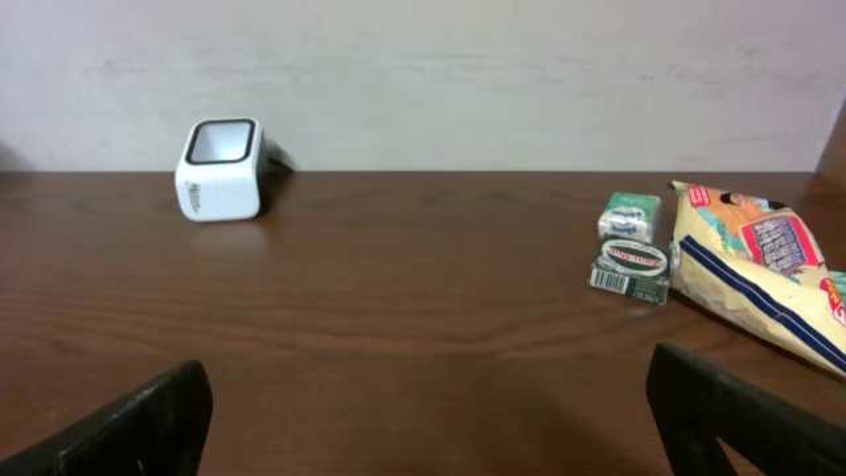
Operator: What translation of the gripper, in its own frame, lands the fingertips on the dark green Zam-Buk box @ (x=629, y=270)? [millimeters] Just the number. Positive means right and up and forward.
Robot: [183, -112, 258]
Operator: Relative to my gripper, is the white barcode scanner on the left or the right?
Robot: left
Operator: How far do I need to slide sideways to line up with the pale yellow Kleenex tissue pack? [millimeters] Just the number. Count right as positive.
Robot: 241
